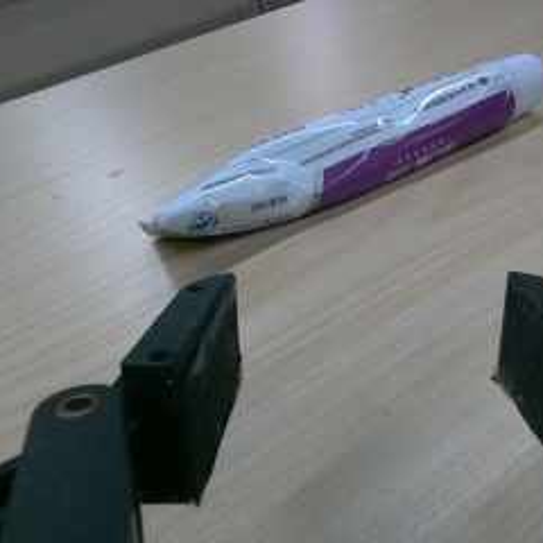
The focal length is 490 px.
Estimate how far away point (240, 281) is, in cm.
18.6
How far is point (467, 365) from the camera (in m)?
0.145
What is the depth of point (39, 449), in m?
0.059
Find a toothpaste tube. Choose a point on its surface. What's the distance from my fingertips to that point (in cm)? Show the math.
Where the fingertips would meet: at (374, 304), depth ≈ 11.4 cm
Toothpaste tube: at (363, 145), depth ≈ 20.6 cm
Ahead = object depth − fingertip depth = 20.6 − 11.4 = 9.2 cm
Right of the fingertips ≈ 0.3 cm
Down from the fingertips ≈ -6.0 cm
Distance = √(ahead² + right² + down²) = √(9.2² + 0.3² + (-6.0)²) = 11.0 cm
